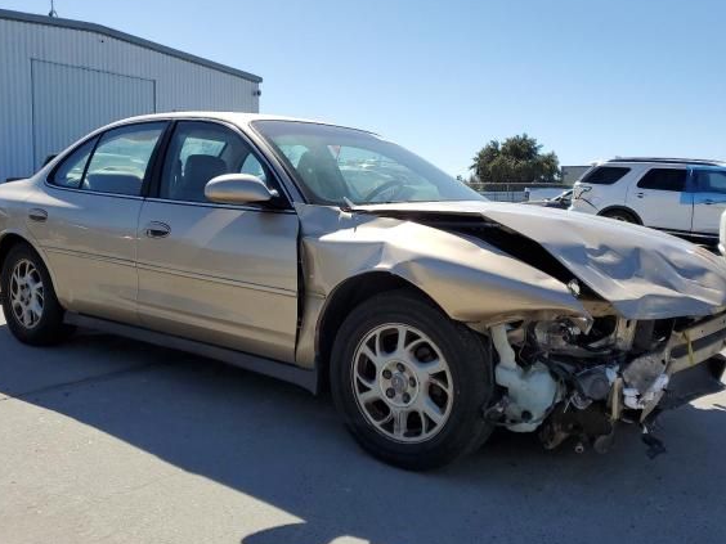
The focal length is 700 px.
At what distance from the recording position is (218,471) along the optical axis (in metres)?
3.18

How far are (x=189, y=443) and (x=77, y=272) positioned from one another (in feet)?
5.71

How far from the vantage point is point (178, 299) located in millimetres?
4026

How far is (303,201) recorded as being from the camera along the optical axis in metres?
3.57

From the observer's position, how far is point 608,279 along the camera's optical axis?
9.46 ft

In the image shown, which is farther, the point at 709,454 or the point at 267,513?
the point at 709,454

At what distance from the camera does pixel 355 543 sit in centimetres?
261

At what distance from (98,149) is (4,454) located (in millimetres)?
2343

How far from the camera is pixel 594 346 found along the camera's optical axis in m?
2.96

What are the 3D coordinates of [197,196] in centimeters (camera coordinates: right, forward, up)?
(-96, 406, 44)

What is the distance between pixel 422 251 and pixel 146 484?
5.10 feet

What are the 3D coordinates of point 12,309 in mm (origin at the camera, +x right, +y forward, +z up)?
(-2601, 5200, -277)

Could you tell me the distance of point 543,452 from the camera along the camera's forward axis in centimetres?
346

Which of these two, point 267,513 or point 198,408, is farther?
point 198,408

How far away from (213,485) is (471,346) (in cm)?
126

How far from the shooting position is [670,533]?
8.98ft

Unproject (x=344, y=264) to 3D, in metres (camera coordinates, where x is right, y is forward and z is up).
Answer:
(-0.09, 3.28, 0.04)

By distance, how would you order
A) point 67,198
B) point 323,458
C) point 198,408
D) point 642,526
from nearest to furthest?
point 642,526
point 323,458
point 198,408
point 67,198

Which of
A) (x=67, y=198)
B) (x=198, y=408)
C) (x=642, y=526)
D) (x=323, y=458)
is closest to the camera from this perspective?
(x=642, y=526)

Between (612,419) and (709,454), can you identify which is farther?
(709,454)

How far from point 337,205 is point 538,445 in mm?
1578

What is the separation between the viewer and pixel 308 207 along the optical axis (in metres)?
3.54

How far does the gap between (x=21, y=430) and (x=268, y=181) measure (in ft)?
5.88
